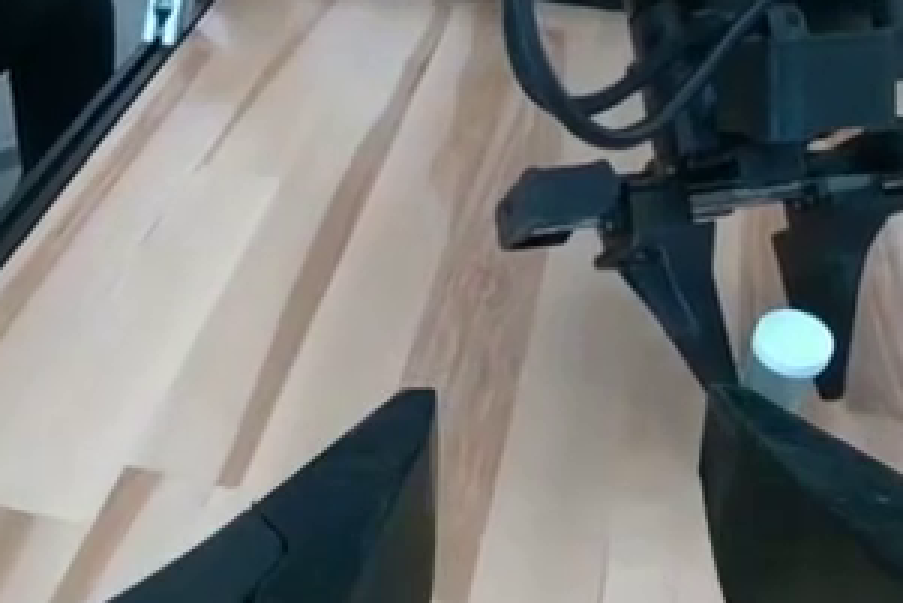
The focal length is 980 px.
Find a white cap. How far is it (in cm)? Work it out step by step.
Location: (793, 346)
Opposite edges: (756, 325), (828, 361)
Span in pixels = √((828 − 756)² + (361 − 325)²) = 80 px
True span ≈ 2.7 cm
Distance from the camera = focal length × true span / span in pixels = 980 × 2.7 / 80 = 33.1 cm
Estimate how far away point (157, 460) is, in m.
0.360
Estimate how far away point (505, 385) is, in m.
0.392
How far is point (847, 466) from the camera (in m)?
0.084
